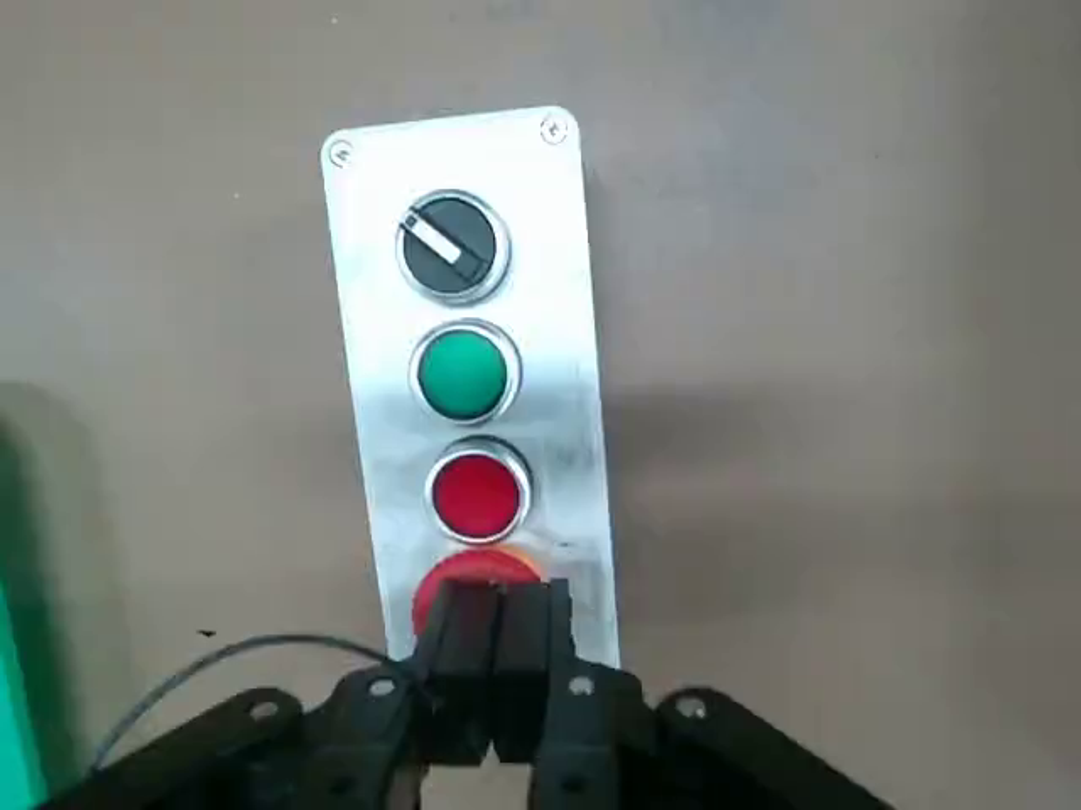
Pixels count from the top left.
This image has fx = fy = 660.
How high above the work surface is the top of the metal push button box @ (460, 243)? Its top is 8 centimeters up.
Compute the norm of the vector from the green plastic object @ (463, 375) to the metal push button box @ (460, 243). roughly 3 centimeters
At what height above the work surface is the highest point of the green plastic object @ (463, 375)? It reaches 8 centimeters.
